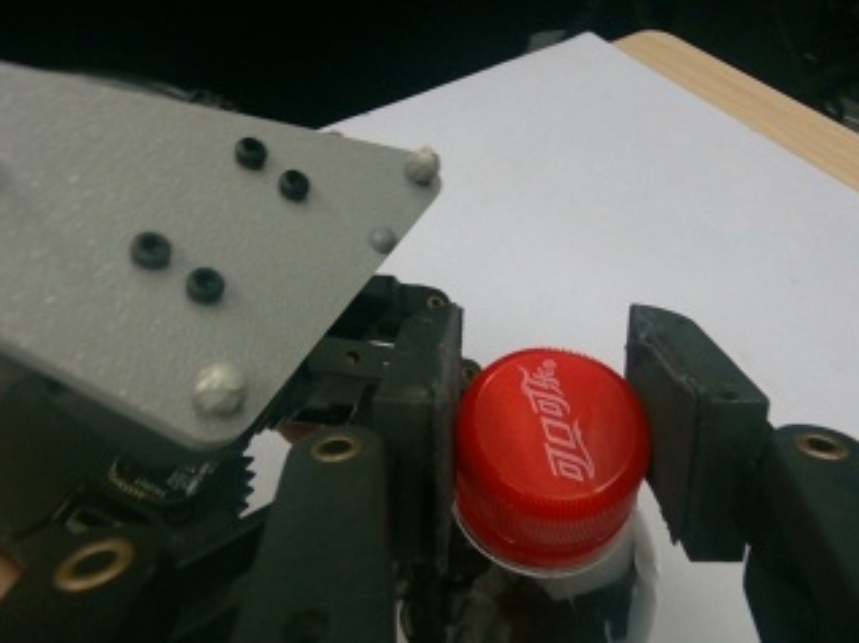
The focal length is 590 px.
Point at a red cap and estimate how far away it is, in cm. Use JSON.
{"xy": [549, 436], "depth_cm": 10.0}
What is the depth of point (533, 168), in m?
0.434
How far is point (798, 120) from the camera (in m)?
0.502
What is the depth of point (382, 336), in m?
0.158
